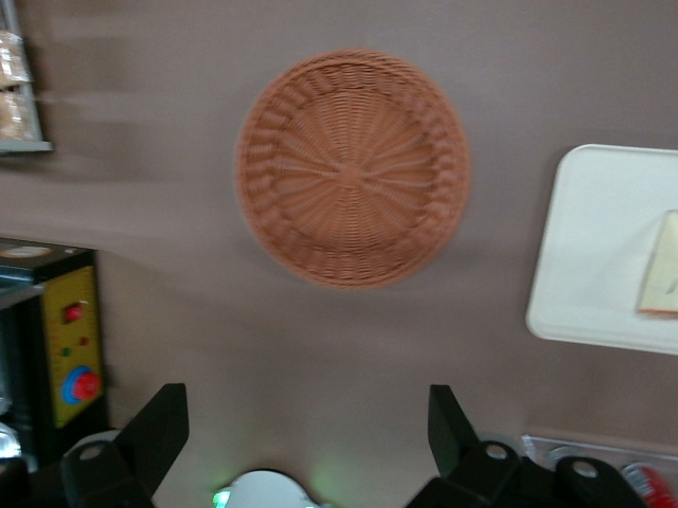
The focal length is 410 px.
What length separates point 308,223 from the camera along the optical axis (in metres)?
0.575

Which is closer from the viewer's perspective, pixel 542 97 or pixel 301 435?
pixel 542 97

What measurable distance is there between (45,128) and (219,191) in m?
0.279

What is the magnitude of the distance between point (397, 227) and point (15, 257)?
53.1 centimetres

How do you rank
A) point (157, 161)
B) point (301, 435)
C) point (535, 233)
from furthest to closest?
1. point (301, 435)
2. point (157, 161)
3. point (535, 233)

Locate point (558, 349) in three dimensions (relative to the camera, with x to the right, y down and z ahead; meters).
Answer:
(0.311, 0.130, 0.587)

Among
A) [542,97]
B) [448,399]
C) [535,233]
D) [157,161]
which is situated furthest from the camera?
[157,161]

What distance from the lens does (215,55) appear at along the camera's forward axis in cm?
54.5

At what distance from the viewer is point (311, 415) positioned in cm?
67.0

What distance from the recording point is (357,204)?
561 millimetres

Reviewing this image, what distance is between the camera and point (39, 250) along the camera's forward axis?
1.992 feet

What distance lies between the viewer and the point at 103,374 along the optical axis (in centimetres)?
70.0

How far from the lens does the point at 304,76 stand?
493 mm

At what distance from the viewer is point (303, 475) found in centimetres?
70.4

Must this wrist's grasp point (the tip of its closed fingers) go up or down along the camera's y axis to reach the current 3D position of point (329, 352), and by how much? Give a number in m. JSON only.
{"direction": "down", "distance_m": 0.092}

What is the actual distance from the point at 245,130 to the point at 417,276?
0.304 m

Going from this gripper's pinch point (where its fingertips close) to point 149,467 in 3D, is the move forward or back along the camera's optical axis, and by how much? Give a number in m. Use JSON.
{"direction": "back", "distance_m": 0.045}

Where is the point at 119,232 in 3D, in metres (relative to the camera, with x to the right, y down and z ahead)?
(-0.344, -0.042, 0.631)

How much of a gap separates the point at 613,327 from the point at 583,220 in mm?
161

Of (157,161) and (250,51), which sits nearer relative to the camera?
(250,51)

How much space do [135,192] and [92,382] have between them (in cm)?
31.2

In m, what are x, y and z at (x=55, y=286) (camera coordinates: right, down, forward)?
(-0.396, 0.037, 0.565)

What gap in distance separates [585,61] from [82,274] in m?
0.742

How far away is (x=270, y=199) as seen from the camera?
565mm

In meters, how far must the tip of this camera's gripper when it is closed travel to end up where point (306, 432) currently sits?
0.569

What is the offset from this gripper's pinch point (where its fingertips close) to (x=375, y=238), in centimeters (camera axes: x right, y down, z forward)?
(5.9, -8.1, 40.4)
